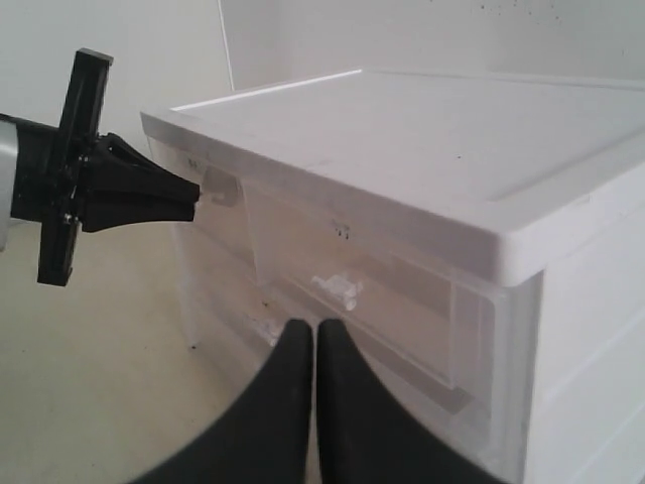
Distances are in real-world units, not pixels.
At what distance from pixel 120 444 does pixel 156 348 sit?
11.7cm

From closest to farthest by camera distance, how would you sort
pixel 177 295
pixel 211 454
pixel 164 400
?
pixel 211 454
pixel 164 400
pixel 177 295

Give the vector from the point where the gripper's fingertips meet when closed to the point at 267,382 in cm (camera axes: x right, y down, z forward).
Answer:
(-0.9, -0.4, -3.4)

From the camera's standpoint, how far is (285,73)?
0.858 m

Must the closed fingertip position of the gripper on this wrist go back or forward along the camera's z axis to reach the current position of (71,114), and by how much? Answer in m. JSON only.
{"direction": "forward", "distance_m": 0.173}

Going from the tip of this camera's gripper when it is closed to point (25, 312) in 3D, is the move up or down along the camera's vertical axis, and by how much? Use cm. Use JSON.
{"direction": "down", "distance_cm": 6.9}

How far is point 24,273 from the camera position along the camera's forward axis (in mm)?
664

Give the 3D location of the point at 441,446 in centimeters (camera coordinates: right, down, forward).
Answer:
(1.6, 3.0, 6.8)

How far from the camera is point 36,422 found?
1.332 ft

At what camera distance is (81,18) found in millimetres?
753

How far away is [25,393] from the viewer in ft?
1.444

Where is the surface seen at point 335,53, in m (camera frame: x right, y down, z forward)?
(0.021, -0.261, 0.767)

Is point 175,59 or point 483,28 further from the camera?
point 175,59

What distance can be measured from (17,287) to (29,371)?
0.200 meters

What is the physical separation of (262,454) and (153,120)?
31.5cm

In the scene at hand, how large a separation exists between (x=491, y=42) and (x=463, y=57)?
0.040 meters

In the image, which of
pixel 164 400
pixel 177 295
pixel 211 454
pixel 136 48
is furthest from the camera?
pixel 136 48

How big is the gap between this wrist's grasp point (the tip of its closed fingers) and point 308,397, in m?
0.027

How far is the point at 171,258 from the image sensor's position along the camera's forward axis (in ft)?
2.210

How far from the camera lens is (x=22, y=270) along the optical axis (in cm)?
67.4

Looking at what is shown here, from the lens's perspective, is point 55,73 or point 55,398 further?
point 55,73

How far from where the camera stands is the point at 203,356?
0.464 metres

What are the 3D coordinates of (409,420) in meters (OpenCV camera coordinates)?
(0.013, 0.029, 0.074)

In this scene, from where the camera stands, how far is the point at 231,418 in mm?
75

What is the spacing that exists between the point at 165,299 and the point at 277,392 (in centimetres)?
52.2

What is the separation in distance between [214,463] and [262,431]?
10 mm

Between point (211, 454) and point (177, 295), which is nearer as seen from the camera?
point (211, 454)
